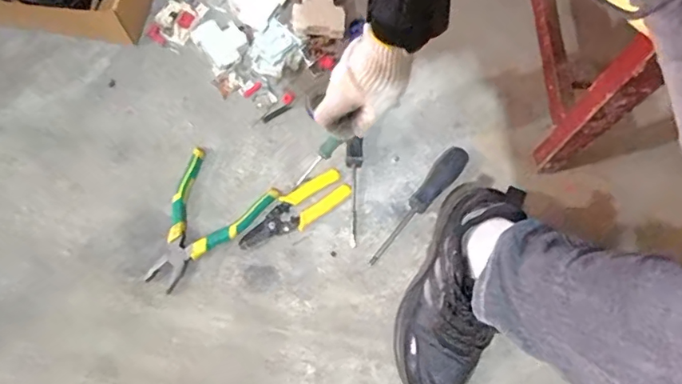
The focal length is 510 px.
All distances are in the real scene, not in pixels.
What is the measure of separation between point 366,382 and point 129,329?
1.014 feet

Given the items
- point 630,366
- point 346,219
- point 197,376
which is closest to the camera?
point 630,366

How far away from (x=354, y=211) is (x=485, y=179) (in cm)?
20.2

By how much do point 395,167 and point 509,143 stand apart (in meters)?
0.175

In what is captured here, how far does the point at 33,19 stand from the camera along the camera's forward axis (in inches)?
38.43

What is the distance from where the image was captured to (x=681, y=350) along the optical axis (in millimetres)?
272

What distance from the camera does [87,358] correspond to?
0.639m

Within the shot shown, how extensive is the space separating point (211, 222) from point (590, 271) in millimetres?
484

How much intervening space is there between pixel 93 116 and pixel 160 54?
0.455 ft

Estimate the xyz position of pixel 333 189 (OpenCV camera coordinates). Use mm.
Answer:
(-11, -4, 704)

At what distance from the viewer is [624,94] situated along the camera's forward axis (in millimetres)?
521

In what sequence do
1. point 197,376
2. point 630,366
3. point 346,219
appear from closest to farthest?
point 630,366, point 197,376, point 346,219

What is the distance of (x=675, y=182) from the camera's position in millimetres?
701

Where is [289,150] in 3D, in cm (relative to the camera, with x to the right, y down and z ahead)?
(-7.5, -5.9, 73.2)

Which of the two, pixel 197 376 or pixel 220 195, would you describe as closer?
pixel 197 376

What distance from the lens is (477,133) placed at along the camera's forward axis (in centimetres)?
74.5

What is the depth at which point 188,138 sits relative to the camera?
0.743 m

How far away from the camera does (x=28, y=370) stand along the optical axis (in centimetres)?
63.5

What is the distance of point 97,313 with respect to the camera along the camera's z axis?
662 millimetres

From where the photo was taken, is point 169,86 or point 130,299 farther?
point 169,86

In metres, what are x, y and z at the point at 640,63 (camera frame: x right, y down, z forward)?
(0.276, -0.118, 0.467)

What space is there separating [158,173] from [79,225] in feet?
0.420

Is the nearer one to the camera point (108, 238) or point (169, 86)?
point (108, 238)
